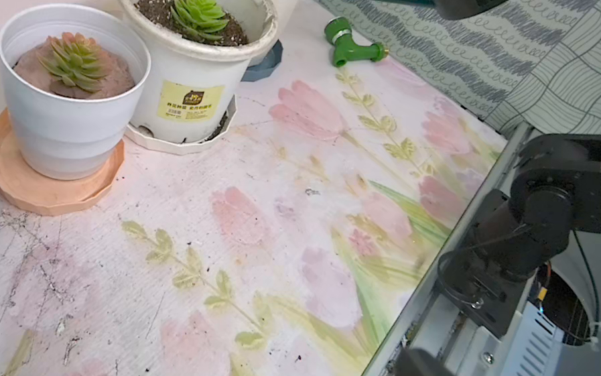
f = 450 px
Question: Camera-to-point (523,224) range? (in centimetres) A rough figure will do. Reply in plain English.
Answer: 51 centimeters from the camera.

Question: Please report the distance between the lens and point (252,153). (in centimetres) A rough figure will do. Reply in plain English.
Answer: Roughly 53 centimeters from the viewpoint.

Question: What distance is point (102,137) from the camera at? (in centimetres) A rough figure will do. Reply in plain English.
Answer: Close to 36 centimeters.

